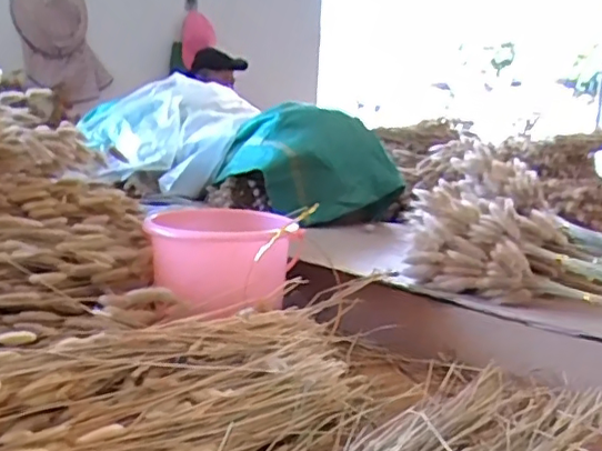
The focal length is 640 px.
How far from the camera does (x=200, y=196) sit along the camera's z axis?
1.538 m

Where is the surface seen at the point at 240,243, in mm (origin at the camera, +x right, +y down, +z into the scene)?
(-79, 24, 839)

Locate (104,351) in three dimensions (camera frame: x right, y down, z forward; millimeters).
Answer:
(-194, 125, 636)

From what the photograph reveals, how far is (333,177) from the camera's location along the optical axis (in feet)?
4.574

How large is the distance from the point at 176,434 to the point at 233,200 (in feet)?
3.004

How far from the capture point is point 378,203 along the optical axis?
150.2cm

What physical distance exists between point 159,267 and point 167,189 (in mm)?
550

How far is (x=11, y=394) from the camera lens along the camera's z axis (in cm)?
55.9

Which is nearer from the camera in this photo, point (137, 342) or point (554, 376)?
point (137, 342)

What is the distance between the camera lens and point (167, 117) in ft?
5.274

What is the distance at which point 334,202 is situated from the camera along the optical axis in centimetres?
140.9

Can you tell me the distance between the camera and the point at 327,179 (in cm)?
139.0

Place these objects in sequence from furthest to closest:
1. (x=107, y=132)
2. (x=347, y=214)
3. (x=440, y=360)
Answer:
(x=107, y=132) > (x=347, y=214) > (x=440, y=360)

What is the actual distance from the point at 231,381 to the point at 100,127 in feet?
3.840

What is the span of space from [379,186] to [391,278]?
1.813 feet

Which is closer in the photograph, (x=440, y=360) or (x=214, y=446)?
(x=214, y=446)

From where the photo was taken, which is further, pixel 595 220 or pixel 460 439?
pixel 595 220

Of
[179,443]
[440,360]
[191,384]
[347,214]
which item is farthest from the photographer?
[347,214]

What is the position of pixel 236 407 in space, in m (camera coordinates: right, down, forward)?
(-0.065, 0.182, 0.643)

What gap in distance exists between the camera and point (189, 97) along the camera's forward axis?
178.7cm

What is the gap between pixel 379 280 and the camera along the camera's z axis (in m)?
0.957

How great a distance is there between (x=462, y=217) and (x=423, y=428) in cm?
40.3
